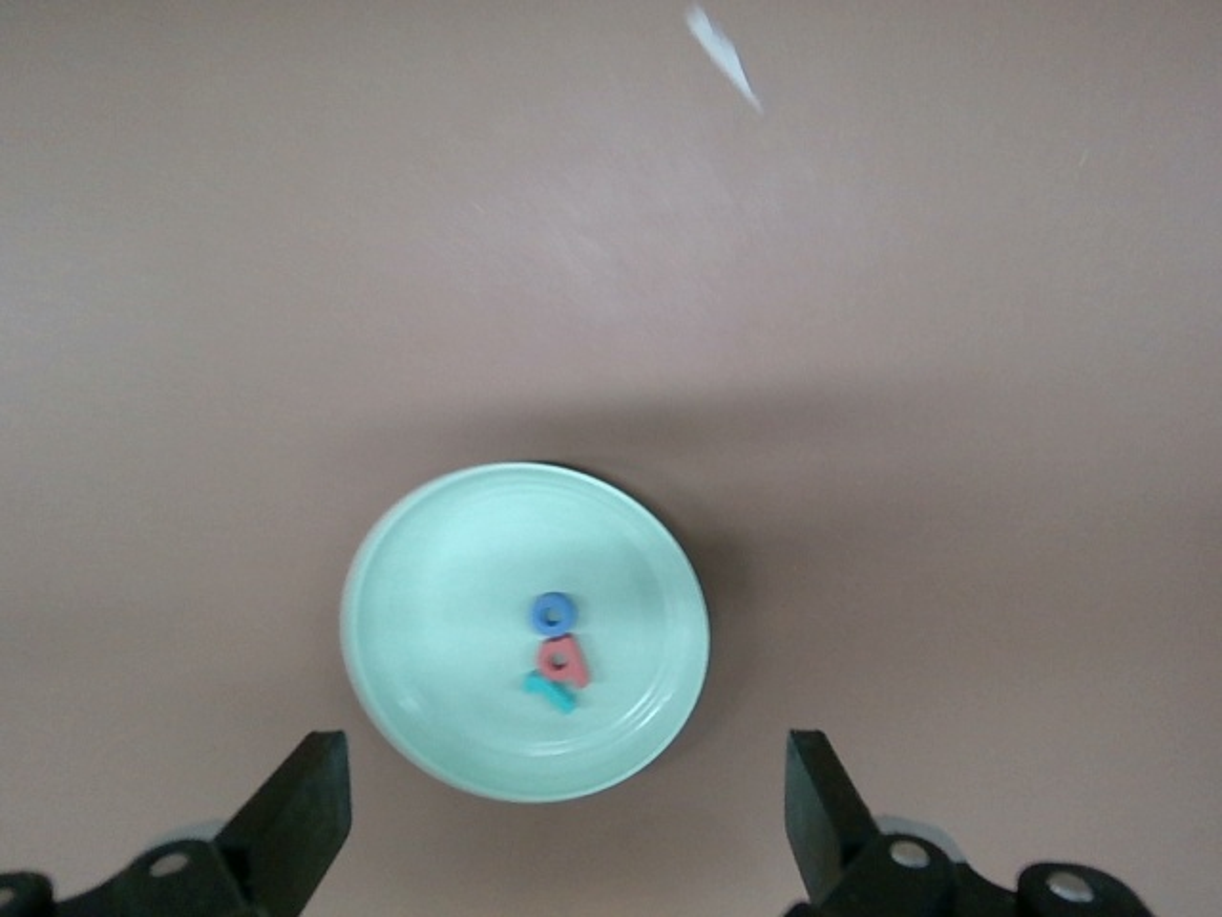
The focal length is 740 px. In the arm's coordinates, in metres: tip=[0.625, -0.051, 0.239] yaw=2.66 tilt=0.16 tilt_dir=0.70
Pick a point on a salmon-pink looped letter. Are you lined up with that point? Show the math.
Salmon-pink looped letter: at (558, 663)
Where the gripper would land: (625, 472)
Error right in the picture ≈ -0.041 m
Error up in the picture ≈ -0.112 m
Picture right, in the arm's axes = (cos(yaw), sin(yaw)) = (cos(2.66), sin(2.66)) = (-0.886, 0.463)
Picture up, in the arm's axes = (-sin(yaw), cos(yaw)) = (-0.463, -0.886)
Move = error right × picture right + error up × picture up = -0.041 × (-0.886, 0.463) + (-0.112) × (-0.463, -0.886) = (0.088, 0.080) m
Target = tip + move = (0.625, -0.051) + (0.088, 0.080) = (0.713, 0.029) m
Distance to move = √(0.088² + 0.080²) = 0.119 m
Lined up (within 0.02 m)? 0.119 ≥ 0.02, so no
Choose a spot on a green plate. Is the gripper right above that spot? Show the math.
Green plate: at (457, 614)
Where the gripper would land: (625, 472)
Error right in the picture ≈ -0.098 m
Error up in the picture ≈ -0.082 m
Picture right, in the arm's axes = (cos(yaw), sin(yaw)) = (cos(2.66), sin(2.66)) = (-0.886, 0.463)
Picture up, in the arm's axes = (-sin(yaw), cos(yaw)) = (-0.463, -0.886)
Move = error right × picture right + error up × picture up = -0.098 × (-0.886, 0.463) + (-0.082) × (-0.463, -0.886) = (0.125, 0.027) m
Target = tip + move = (0.625, -0.051) + (0.125, 0.027) = (0.750, -0.024) m
Distance to move = √(0.125² + 0.027²) = 0.128 m
Lined up (within 0.02 m)? 0.128 ≥ 0.02, so no
